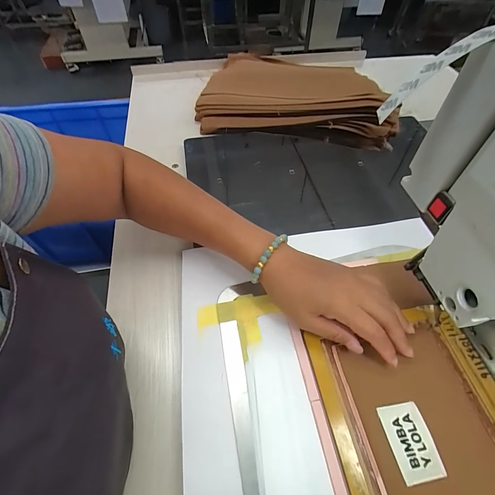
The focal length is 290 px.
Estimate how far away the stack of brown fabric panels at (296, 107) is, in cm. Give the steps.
Endpoints: (197, 98), (399, 116)
Actual span ≈ 43.6 cm
Span in pixels = √((399 − 197)² + (116 − 98)²) = 203 px
Depth = focal length × actual span ÷ span in pixels = 290 × 43.6 ÷ 203 = 62.3 cm
